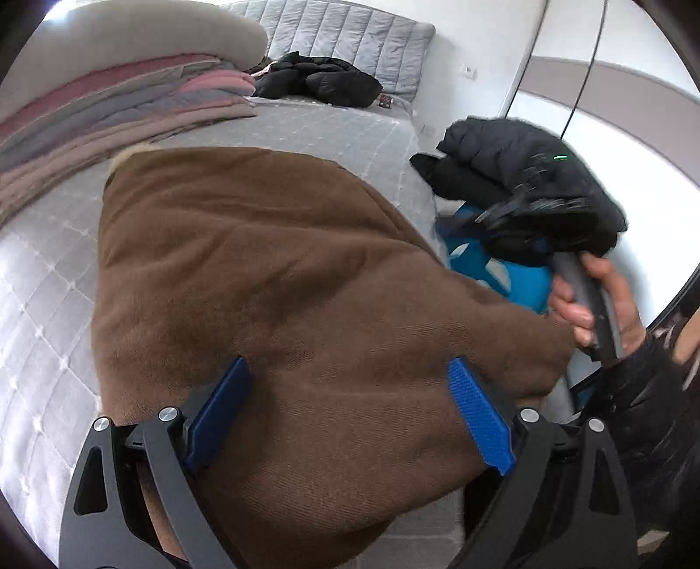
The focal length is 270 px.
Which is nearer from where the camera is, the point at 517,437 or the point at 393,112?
the point at 517,437

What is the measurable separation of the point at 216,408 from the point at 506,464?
0.095 metres

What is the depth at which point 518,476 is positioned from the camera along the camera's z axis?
0.146ft

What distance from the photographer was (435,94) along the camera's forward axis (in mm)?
1384

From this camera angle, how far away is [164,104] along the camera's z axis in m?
0.450

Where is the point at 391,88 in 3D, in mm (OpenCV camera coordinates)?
(284, -1294, 1369)

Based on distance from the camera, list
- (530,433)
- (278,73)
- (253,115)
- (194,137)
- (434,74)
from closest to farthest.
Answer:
(530,433) → (194,137) → (253,115) → (278,73) → (434,74)

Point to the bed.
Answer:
(52, 280)

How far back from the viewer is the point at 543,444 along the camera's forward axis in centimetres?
5.3

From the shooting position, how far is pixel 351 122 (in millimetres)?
805

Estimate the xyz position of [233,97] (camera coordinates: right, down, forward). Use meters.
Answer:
(-0.326, -0.554, 0.581)

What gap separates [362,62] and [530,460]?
6.283 feet

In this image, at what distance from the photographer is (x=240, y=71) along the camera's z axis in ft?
1.865

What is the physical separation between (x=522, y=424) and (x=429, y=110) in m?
1.968

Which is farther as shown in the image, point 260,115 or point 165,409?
point 260,115

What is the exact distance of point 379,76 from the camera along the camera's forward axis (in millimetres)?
1316

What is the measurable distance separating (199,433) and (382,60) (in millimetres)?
1907

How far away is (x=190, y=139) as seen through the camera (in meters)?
0.479
